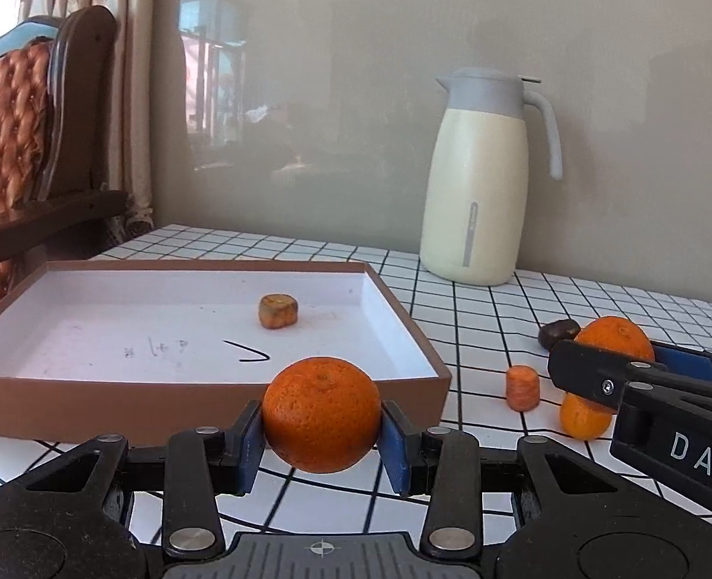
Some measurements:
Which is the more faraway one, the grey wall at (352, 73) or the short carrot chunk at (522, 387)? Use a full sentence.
Of the two, the grey wall at (352, 73) and the short carrot chunk at (522, 387), the farther is the grey wall.
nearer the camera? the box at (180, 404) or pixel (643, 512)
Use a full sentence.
Between the box at (180, 404) and pixel (643, 512), the one that comes first in depth is pixel (643, 512).
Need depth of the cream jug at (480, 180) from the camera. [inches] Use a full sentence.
In this image, the depth of the cream jug at (480, 180) is roughly 19.4 inches.
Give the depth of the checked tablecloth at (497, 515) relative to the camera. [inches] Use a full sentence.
Along the camera's viewing axis, the checked tablecloth at (497, 515) is 7.8 inches out.
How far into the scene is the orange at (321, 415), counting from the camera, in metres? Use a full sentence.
Seen from the camera, the orange at (321, 415) lies at a depth of 0.123 metres.
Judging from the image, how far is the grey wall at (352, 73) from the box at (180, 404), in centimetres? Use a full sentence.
The Euclidean distance from the grey wall at (352, 73) to the box at (180, 404) measures 55.7 centimetres.
